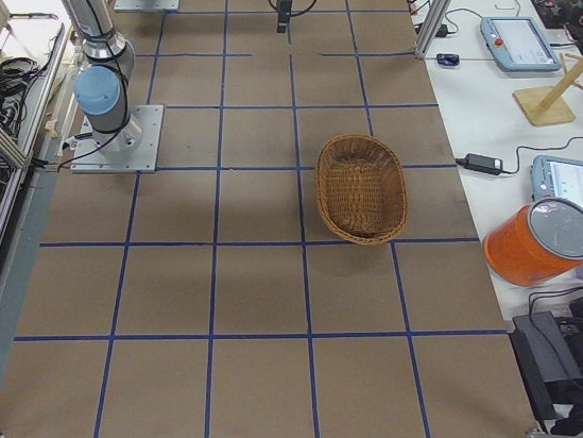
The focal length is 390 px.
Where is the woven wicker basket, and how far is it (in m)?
(361, 179), 1.141 m
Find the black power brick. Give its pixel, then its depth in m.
(470, 161), 1.265 m
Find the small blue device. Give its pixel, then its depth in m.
(445, 59), 1.495 m
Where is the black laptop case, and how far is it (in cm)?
(556, 356), 90.1 cm
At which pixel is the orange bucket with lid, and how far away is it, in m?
(543, 240), 0.919 m
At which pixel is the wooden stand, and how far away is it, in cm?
(543, 105), 137.2 cm
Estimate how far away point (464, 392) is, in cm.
88.3
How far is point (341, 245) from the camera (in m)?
1.06
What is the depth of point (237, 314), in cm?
97.5
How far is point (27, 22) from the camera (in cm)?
249.1
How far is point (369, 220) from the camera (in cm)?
107.7
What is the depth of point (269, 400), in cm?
87.9
